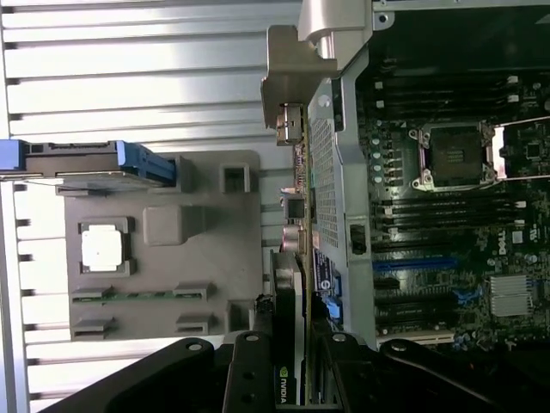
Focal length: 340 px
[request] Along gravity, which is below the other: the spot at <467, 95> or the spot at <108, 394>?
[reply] the spot at <467, 95>
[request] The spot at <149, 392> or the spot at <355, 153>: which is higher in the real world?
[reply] the spot at <149, 392>
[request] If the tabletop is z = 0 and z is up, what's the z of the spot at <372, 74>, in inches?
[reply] approximately 0.7 inches
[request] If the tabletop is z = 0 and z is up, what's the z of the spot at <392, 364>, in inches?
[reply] approximately 11.2 inches
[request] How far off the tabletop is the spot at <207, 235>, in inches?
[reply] approximately 0.0 inches
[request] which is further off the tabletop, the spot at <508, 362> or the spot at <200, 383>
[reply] the spot at <200, 383>
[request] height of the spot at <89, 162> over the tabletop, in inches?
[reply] approximately 6.0 inches
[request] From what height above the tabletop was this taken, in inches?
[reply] approximately 15.0 inches
